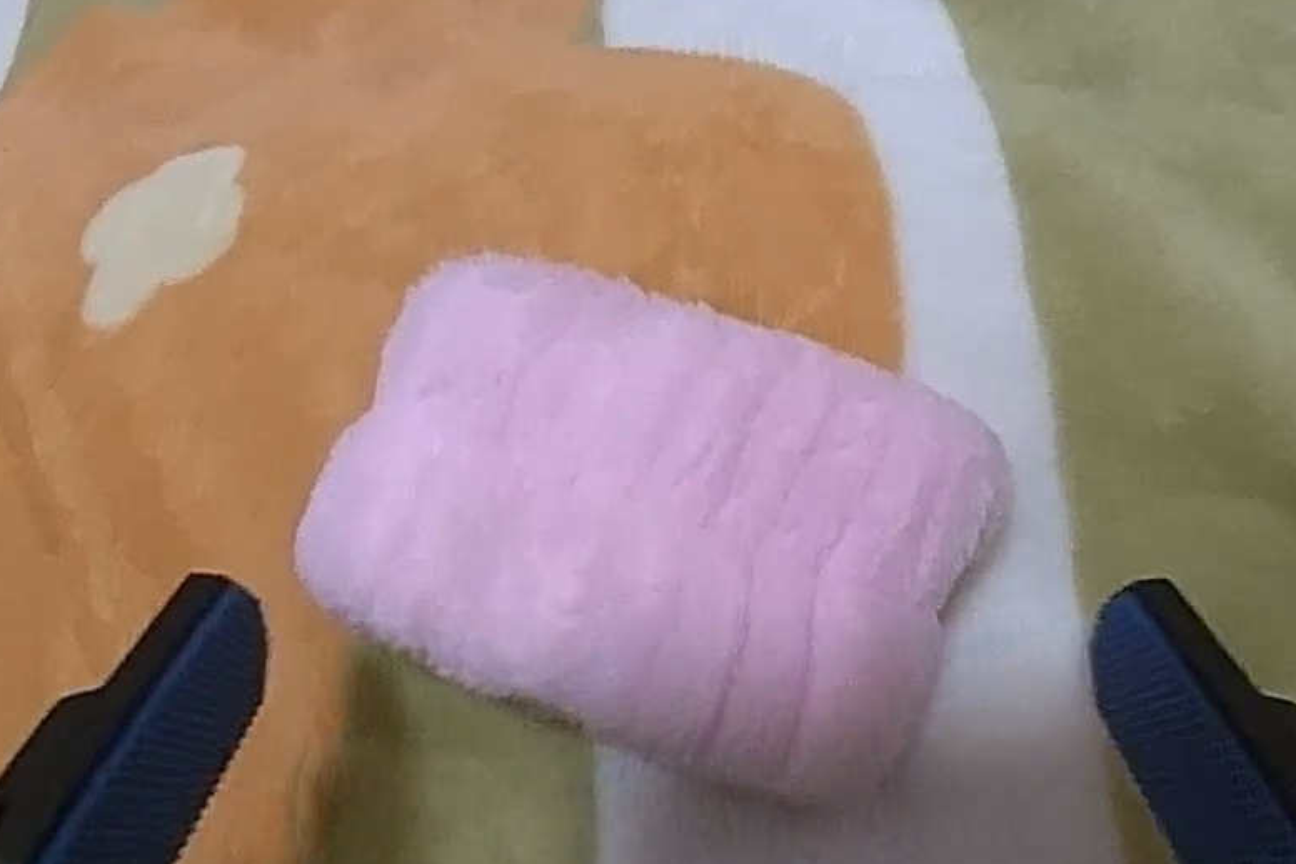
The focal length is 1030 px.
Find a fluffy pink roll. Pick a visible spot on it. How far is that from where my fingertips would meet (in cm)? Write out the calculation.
Where the fingertips would meet: pixel (679, 588), depth ≈ 12.9 cm
Fluffy pink roll: pixel (654, 516), depth ≈ 10.9 cm
Ahead = object depth − fingertip depth = 10.9 − 12.9 = -2.0 cm
Right of the fingertips ≈ -0.3 cm
Down from the fingertips ≈ -1.4 cm
Total distance = √(ahead² + right² + down²) = √((-2.0)² + (-0.3)² + (-1.4)²) = 2.5 cm
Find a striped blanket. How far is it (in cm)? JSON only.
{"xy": [1253, 97], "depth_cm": 14.3}
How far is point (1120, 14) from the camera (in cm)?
16.0
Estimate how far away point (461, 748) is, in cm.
12.9
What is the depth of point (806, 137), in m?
0.162
